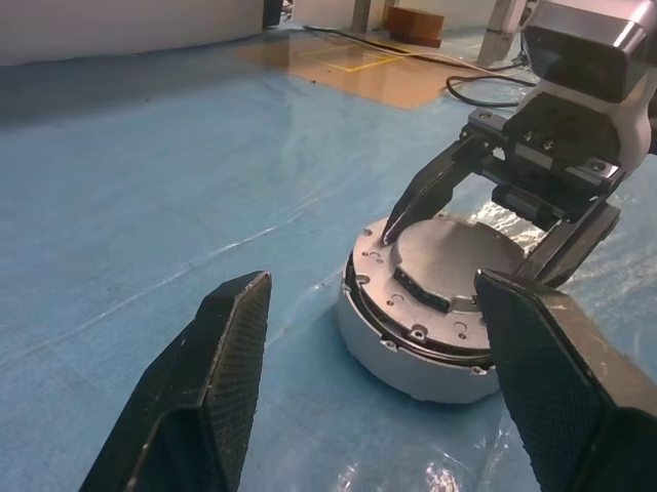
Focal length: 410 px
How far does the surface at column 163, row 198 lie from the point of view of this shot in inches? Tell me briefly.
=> Maybe 11.8 inches.
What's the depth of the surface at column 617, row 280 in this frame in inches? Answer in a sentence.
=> It's about 10.6 inches away.
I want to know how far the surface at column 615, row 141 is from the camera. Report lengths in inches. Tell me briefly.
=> Maybe 7.3 inches.
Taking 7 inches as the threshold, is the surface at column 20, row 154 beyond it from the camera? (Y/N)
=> Y
